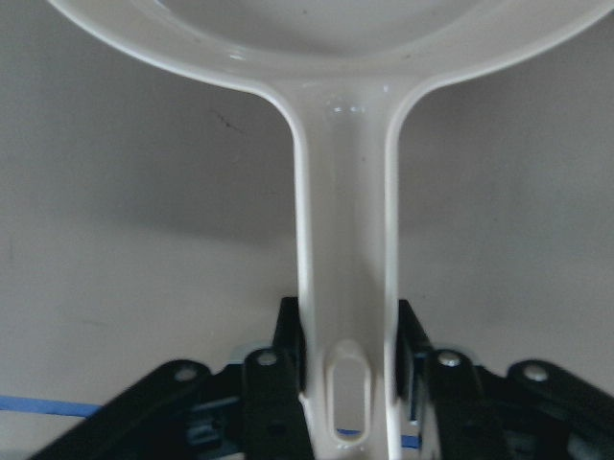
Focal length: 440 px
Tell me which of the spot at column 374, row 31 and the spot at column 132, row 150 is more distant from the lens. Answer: the spot at column 132, row 150
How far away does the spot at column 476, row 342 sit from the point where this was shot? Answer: approximately 22.3 cm
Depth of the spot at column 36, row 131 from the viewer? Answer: approximately 18.8 cm
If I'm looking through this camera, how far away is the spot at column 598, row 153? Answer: approximately 20.5 cm
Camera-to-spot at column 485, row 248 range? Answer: approximately 21.3 cm
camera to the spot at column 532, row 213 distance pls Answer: approximately 21.0 cm
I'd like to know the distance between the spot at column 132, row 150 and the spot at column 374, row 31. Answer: approximately 11.2 cm
